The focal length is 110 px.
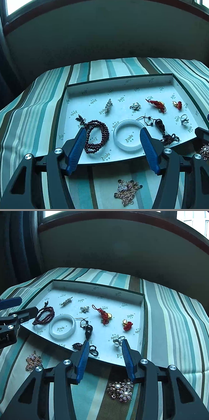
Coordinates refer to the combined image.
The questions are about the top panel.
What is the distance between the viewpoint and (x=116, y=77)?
0.29 meters

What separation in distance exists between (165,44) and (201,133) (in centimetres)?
76.5

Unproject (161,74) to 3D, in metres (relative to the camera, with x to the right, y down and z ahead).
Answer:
(0.168, -0.089, 0.283)

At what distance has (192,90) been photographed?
272 millimetres

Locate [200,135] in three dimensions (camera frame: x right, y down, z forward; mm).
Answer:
(143, 48, 109)

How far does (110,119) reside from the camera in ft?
0.79

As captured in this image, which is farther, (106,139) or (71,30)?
(71,30)

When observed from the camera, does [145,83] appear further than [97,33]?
No

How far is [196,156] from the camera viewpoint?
53 mm

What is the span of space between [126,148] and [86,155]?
78mm

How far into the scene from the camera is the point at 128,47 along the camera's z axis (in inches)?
25.19

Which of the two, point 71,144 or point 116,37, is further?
point 116,37

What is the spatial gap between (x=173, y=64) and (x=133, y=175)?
50.3 centimetres

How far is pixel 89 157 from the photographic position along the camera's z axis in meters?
0.19

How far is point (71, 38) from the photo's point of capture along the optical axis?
1.824ft

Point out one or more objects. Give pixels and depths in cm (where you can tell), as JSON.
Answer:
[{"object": "striped cloth", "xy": [25, 121], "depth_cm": 26.2}, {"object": "silver brooch", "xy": [108, 106], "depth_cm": 25.4}, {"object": "shallow white tray", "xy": [157, 80], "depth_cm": 29.4}, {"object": "dark bead bracelet", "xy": [97, 137]}, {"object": "pearl flower", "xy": [135, 105], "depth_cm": 25.0}, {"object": "white bangle", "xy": [128, 138]}]

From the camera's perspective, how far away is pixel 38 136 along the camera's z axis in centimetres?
22.7

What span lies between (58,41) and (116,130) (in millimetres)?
649
